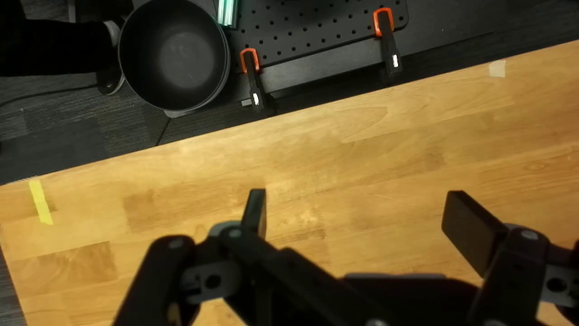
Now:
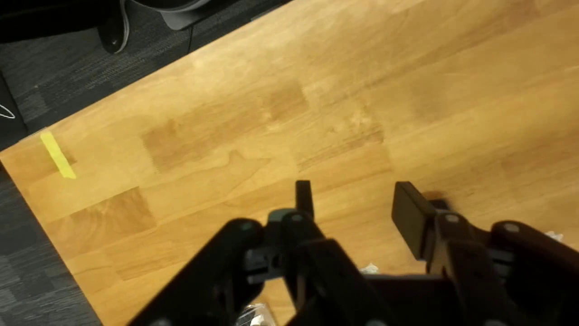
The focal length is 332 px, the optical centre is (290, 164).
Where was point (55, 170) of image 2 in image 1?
[34, 214]
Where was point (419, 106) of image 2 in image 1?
[355, 215]
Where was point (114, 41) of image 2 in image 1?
[109, 85]
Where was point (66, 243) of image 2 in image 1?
[26, 283]
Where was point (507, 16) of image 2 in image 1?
[423, 162]
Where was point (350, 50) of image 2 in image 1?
[307, 163]
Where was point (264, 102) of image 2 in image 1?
[233, 190]
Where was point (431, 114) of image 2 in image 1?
[363, 223]
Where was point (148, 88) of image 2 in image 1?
[137, 160]
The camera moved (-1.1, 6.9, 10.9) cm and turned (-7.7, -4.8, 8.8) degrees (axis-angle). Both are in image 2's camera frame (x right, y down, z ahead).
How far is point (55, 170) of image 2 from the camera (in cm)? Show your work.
In image 1: (34, 214)
Lens distortion: small
Corrected for the turn = (34, 214) rotated by (7.7, 4.8, -8.8) degrees = (86, 201)
Shift in x = 86 − 55 = 31 px
Pixels from centre = 86 − 290 = -204 px
Depth = (focal length × move right − pixels from centre × move ahead) ÷ shift = (332 × (-1.1) − (-204) × 10.9) ÷ 31 = (-365.2 − (-2223.6)) ÷ 31 = 1858.4 ÷ 31 = 59.9 cm
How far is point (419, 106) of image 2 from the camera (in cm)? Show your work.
In image 1: (355, 215)
Lens distortion: small
Corrected for the turn = (355, 215) rotated by (7.7, 4.8, -8.8) degrees = (387, 158)
Shift in y = 158 − 106 = 52 px
Pixels from centre = 158 − 164 = -6 px
Depth = (focal length × move down − pixels from centre × move ahead) ÷ shift = (332 × 6.9 − (-6) × 10.9) ÷ 52 = (2290.8 − (-65.4)) ÷ 52 = 2356.2 ÷ 52 = 45.3 cm
